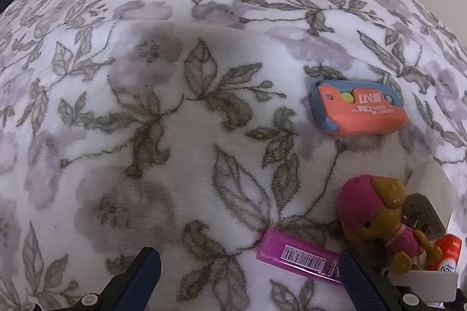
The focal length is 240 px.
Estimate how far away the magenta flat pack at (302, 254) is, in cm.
13.4
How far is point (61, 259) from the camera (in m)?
0.123
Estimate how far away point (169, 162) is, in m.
0.143
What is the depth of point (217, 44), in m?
0.158
